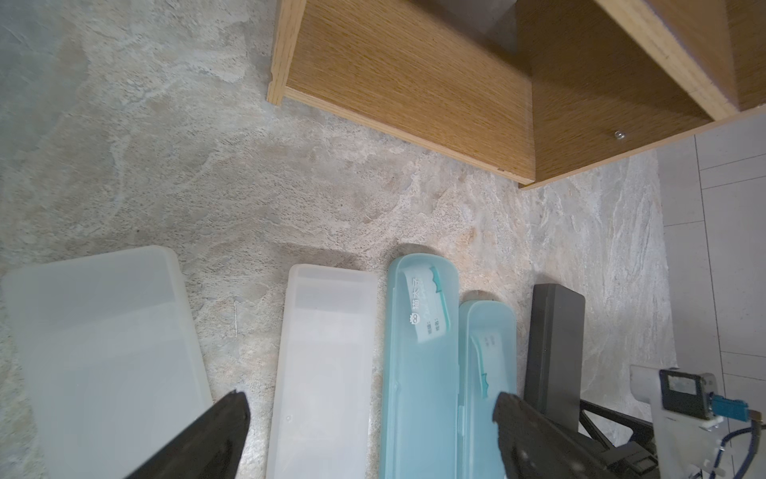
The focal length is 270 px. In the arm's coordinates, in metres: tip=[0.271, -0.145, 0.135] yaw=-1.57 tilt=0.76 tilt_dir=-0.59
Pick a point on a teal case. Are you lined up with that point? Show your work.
Teal case: pixel (488, 318)
Going straight down, the gripper lands at: (301, 347)
Gap right in the image ≈ 0.193 m
Gap up in the image ≈ 0.009 m
Image right, in the arm's axes = (cos(yaw), sin(yaw)) = (cos(-1.57), sin(-1.57)) = (0.001, -1.000)
Image up, in the arm's axes = (-sin(yaw), cos(yaw)) = (1.000, 0.001)
Move = gap right × image right + gap up × image up = 0.193 × (0.001, -1.000) + 0.009 × (1.000, 0.001) = (0.009, -0.193) m
New position = tip + move = (0.271, -0.145) + (0.009, -0.193) = (0.280, -0.338) m
Distance to move = √(0.009² + (-0.193)²) = 0.193 m
Lined up (within 0.02 m)? 0.193 ≥ 0.02, so no
